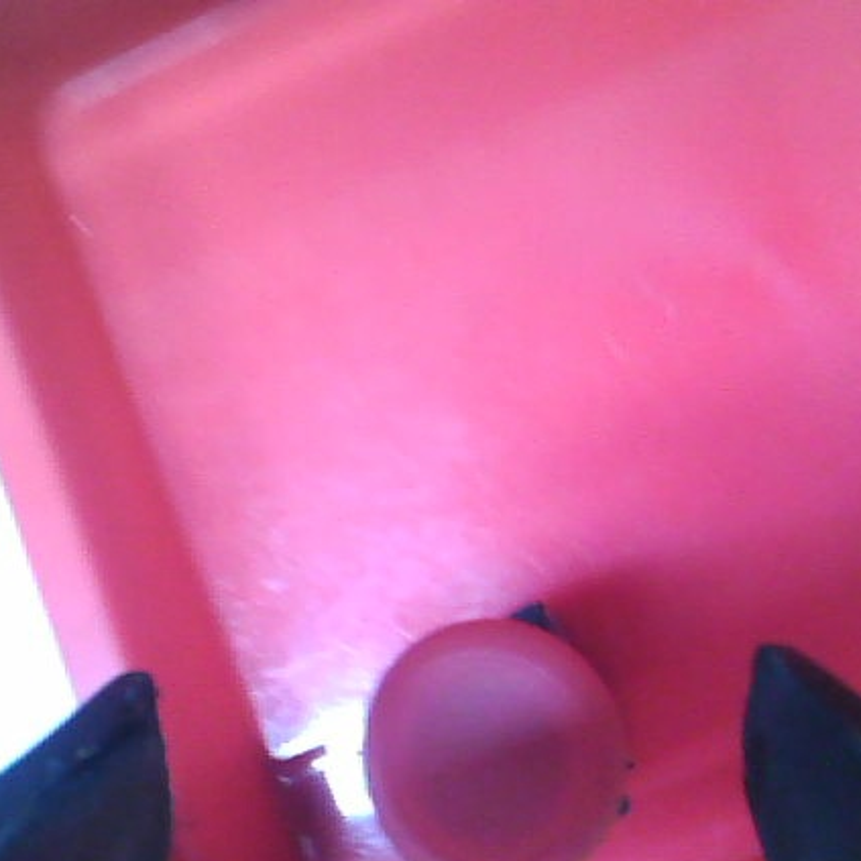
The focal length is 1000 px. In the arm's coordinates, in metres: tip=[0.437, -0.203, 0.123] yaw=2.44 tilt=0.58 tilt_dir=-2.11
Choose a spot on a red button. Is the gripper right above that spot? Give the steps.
Red button: at (495, 756)
Where the gripper would land: (488, 730)
Error right in the picture ~ 0.001 m
Error up in the picture ~ -0.003 m
Picture right, in the arm's axes = (cos(yaw), sin(yaw)) = (cos(2.44), sin(2.44)) = (-0.764, 0.645)
Picture up, in the arm's axes = (-sin(yaw), cos(yaw)) = (-0.645, -0.764)
Move = error right * picture right + error up * picture up = 0.001 * (-0.764, 0.645) + (-0.003) * (-0.645, -0.764) = (0.001, 0.003) m
New position = tip + move = (0.437, -0.203) + (0.001, 0.003) = (0.438, -0.200) m
Distance to move = sqrt(0.001**2 + 0.003**2) = 0.003 m
Lined up (within 0.02 m)? 0.003 < 0.02, so yes
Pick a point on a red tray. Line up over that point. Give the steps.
Red tray: at (656, 306)
Where the gripper would land: (488, 730)
Error right in the picture ~ 0.034 m
Error up in the picture ~ 0.087 m
Picture right, in the arm's axes = (cos(yaw), sin(yaw)) = (cos(2.44), sin(2.44)) = (-0.764, 0.645)
Picture up, in the arm's axes = (-sin(yaw), cos(yaw)) = (-0.645, -0.764)
Move = error right * picture right + error up * picture up = 0.034 * (-0.764, 0.645) + 0.087 * (-0.645, -0.764) = (-0.082, -0.045) m
New position = tip + move = (0.437, -0.203) + (-0.082, -0.045) = (0.355, -0.248) m
Distance to move = sqrt((-0.082)**2 + (-0.045)**2) = 0.094 m
Already lined up (within 0.02 m)? 0.094 >= 0.02, so no
